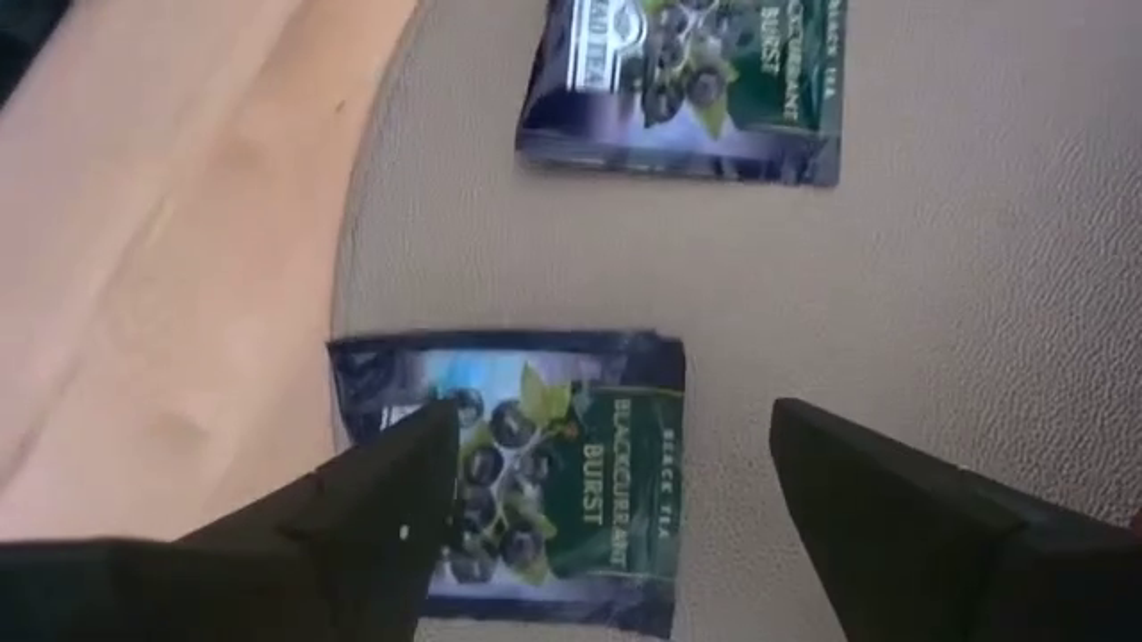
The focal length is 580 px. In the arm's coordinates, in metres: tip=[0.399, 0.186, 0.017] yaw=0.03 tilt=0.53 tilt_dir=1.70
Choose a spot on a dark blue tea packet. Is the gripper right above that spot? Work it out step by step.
Dark blue tea packet: pixel (536, 482)
Spot straight below the gripper: (619, 423)
Offset right in the image ≈ -0.017 m
Offset up in the image ≈ -0.011 m
Image right, in the arm's axes = (cos(yaw), sin(yaw)) = (cos(0.03), sin(0.03)) = (1.000, 0.030)
Image up, in the arm's axes = (-sin(yaw), cos(yaw)) = (-0.030, 1.000)
Move = offset right × image right + offset up × image up = -0.017 × (1.000, 0.030) + (-0.011) × (-0.030, 1.000) = (-0.017, -0.012) m
Goal = tip + move = (0.399, 0.186) + (-0.017, -0.012) = (0.382, 0.174) m
Length of the move = √((-0.017)² + (-0.012)²) = 0.021 m
Lined up (within 0.02 m)? 0.021 ≥ 0.02, so no
